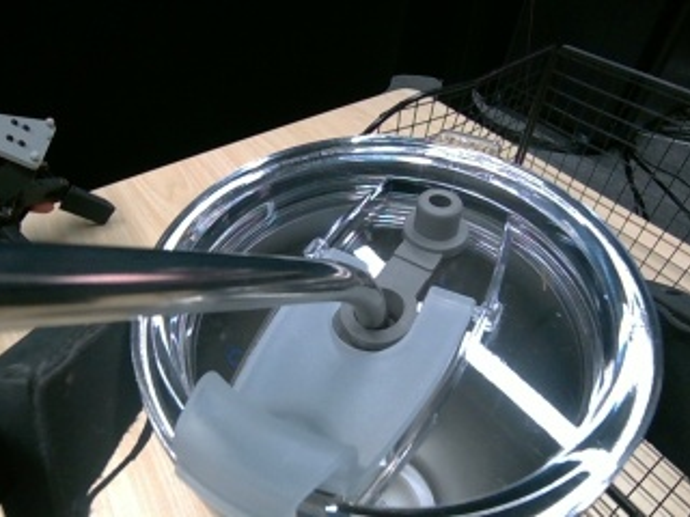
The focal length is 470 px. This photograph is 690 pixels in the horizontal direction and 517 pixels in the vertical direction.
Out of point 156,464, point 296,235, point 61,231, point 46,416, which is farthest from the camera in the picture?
point 61,231

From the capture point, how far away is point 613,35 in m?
1.345

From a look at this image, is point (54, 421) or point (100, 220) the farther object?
point (100, 220)

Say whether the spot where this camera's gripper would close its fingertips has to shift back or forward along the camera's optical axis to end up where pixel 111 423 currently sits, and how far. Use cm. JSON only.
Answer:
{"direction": "back", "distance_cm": 4.0}

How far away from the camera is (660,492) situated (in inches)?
10.60

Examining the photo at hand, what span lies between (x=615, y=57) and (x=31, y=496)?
1.672 m

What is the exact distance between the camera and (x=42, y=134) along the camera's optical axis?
12.70 inches

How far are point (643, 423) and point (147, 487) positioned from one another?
0.278 metres

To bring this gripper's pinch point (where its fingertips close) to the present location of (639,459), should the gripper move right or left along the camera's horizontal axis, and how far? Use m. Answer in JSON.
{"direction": "right", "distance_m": 0.169}

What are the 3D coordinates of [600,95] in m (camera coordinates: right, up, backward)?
(0.787, 0.502, -1.450)

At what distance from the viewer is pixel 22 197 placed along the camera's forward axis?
0.357 m

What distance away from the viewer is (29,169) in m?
0.308

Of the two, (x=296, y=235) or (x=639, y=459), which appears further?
(x=639, y=459)

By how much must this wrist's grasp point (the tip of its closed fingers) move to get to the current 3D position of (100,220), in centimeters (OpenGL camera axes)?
(-23.4, 4.2, -31.7)

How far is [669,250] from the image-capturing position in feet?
1.372

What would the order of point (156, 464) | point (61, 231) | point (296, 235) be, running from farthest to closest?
1. point (61, 231)
2. point (156, 464)
3. point (296, 235)

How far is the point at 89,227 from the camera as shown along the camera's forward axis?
0.433 metres

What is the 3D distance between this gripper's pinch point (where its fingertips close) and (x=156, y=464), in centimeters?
23.8

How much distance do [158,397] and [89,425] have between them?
11 millimetres

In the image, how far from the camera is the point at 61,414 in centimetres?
6.0

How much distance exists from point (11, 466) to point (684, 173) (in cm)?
190.0

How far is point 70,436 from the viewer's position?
62mm

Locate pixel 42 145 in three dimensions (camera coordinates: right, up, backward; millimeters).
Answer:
(-209, 78, -317)

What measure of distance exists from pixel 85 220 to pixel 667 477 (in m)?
0.493

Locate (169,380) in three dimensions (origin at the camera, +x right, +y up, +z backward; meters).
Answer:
(-0.029, -0.020, -0.076)

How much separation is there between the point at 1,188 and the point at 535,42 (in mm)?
1585
